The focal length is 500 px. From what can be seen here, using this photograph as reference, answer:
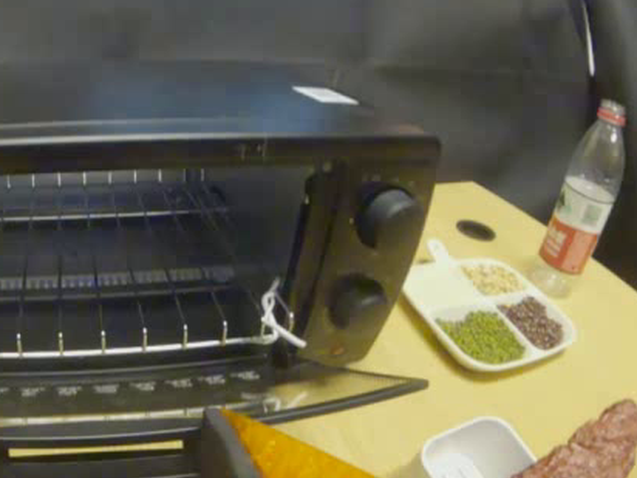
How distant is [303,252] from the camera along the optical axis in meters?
0.283

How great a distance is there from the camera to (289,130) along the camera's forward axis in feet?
0.777

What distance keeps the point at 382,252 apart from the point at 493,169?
0.693 m

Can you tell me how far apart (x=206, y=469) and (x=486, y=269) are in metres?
0.446

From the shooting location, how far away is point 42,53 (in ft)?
1.458

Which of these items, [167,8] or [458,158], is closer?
[167,8]

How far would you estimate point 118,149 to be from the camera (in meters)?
0.192

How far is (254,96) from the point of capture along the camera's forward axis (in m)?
0.300

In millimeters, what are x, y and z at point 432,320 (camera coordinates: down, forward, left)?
(78, 423, -105)

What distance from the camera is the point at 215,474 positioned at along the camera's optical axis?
0.129 m

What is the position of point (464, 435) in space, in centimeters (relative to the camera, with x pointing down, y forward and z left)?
(13.6, 28.9, -10.9)

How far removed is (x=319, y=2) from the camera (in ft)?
1.904

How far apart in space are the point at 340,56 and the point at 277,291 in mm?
456

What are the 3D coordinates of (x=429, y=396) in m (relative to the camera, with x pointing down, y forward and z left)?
(0.132, 0.361, -0.097)

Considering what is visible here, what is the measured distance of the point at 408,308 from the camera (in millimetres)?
456

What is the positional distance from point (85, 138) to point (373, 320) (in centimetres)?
21.9

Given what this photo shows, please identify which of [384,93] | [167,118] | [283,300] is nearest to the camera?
[167,118]

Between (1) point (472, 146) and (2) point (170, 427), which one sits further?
(1) point (472, 146)

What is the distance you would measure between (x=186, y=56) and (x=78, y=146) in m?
0.408

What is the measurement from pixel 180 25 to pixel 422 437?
528mm

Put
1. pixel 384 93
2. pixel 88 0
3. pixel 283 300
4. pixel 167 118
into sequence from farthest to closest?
pixel 384 93
pixel 88 0
pixel 283 300
pixel 167 118

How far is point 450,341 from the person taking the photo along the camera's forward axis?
1.304ft

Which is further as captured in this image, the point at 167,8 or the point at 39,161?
the point at 167,8
